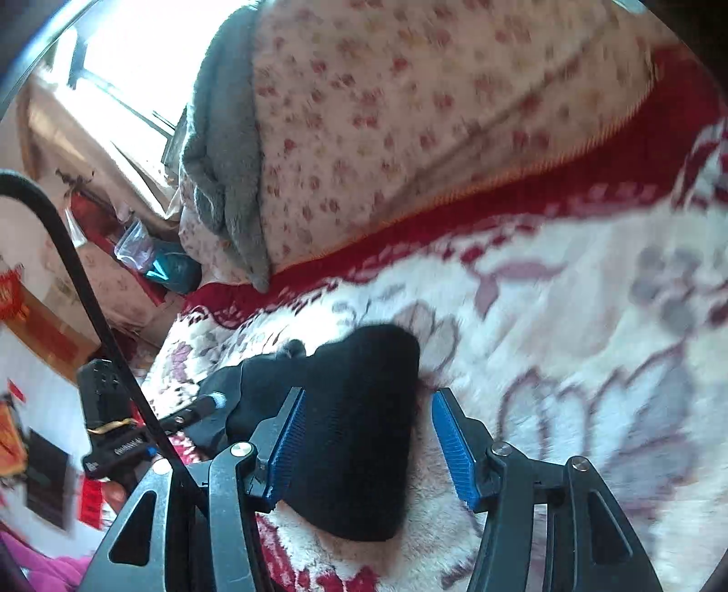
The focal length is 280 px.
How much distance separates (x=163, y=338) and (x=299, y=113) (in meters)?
1.630

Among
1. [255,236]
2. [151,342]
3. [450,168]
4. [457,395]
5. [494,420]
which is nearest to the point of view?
[494,420]

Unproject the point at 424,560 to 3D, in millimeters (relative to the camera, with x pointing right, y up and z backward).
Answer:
(31, -128, -108)

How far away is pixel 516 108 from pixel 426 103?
4.73 inches

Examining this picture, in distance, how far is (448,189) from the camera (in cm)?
33.3

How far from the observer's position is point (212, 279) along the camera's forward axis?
82.6 centimetres

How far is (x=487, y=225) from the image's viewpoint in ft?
0.829

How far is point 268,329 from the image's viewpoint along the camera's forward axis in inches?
18.22

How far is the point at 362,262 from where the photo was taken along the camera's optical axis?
0.391m

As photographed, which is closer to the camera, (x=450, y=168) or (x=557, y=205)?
(x=557, y=205)

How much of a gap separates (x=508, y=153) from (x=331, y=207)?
296 mm

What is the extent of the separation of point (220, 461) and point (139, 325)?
74.79 inches

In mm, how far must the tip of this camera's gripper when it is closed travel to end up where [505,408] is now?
77

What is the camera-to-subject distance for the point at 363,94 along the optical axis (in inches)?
12.74

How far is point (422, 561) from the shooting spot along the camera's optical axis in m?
0.109

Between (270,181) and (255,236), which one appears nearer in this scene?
(270,181)

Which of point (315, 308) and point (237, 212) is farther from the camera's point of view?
point (237, 212)

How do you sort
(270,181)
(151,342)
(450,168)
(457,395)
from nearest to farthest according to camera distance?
(457,395), (450,168), (270,181), (151,342)

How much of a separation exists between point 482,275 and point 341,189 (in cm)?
30.2

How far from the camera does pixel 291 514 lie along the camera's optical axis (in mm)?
196

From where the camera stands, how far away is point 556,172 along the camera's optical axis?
0.752 feet

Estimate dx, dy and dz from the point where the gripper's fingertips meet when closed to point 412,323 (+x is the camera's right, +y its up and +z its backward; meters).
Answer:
(0.037, 0.036, -0.098)

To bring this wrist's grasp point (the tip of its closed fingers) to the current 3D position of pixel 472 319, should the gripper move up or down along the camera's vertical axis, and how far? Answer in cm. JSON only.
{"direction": "up", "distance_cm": 3.9}

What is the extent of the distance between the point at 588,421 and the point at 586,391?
0.056 ft

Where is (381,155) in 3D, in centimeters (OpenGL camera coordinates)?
(2.1, 24.1, -35.0)

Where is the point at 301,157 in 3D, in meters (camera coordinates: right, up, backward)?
(-0.118, 0.302, -0.438)

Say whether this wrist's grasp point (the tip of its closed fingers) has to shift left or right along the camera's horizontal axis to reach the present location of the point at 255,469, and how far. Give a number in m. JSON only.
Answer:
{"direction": "left", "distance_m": 0.034}
